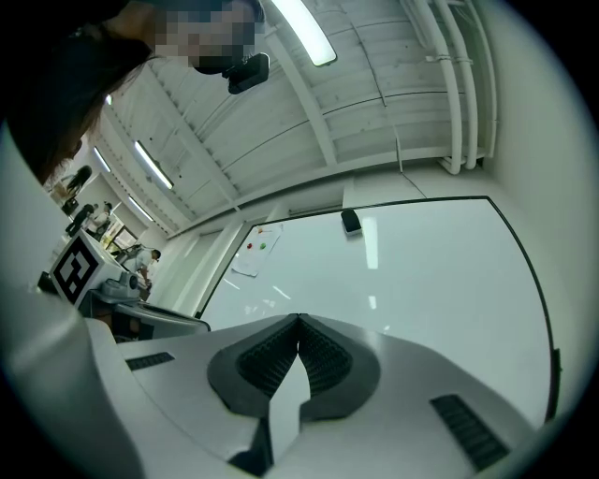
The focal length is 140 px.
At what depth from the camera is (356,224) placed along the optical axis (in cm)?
45.8

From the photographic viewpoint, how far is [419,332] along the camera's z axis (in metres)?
0.217

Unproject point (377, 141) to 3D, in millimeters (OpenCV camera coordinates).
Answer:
(803, -1045, 1163)

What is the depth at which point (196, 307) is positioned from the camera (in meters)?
1.570

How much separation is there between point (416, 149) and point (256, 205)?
205.6cm

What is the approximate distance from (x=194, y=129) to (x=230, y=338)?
2695 millimetres

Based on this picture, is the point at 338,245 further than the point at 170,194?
No

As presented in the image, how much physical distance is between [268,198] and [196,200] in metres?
2.074

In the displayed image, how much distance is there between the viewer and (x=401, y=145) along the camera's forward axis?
1.093 m

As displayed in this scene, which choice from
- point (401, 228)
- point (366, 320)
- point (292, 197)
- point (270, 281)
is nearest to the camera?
point (366, 320)

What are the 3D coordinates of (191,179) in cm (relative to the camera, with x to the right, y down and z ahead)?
(-213.3, -127.0, 226.2)

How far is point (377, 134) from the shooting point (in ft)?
3.643

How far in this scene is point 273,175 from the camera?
184.7cm

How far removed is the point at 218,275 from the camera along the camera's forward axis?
170.8 centimetres

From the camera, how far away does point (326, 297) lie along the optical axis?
0.374 m

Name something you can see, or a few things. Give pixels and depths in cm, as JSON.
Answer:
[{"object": "eraser", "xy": [350, 222], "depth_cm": 47.5}]

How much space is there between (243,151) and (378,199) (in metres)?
1.763

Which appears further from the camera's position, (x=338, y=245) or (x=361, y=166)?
(x=361, y=166)
